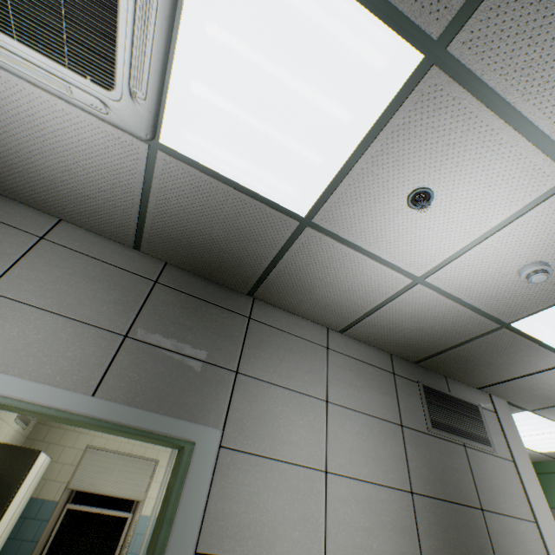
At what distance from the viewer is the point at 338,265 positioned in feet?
6.88

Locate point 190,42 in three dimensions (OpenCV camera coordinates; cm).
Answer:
(-38, -102, 121)

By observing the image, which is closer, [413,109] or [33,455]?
[413,109]

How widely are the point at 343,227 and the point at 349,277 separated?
19.2 inches

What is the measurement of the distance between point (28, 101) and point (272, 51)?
134 cm

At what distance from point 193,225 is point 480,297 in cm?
225

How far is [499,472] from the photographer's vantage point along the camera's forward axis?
2.77 metres

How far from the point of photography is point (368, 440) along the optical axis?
89.8 inches

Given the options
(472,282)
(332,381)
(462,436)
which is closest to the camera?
(472,282)

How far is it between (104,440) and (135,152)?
5947mm

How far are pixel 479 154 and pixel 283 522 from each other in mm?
2354

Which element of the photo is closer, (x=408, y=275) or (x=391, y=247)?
(x=391, y=247)

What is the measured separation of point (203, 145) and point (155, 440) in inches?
69.0

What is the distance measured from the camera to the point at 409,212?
1683mm

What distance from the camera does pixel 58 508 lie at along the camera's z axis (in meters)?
4.61

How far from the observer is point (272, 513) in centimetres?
170

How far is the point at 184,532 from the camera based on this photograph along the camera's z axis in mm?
1452

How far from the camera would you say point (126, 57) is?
1229 mm

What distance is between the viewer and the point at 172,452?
5.70 meters

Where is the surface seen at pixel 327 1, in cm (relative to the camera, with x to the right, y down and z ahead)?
(19, -105, 106)

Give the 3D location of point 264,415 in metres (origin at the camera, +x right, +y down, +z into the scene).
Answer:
(-0.10, 1.00, 2.01)

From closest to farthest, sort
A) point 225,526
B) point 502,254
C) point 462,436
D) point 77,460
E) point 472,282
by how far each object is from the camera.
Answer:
point 225,526 → point 502,254 → point 472,282 → point 462,436 → point 77,460

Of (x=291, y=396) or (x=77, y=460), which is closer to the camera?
(x=291, y=396)
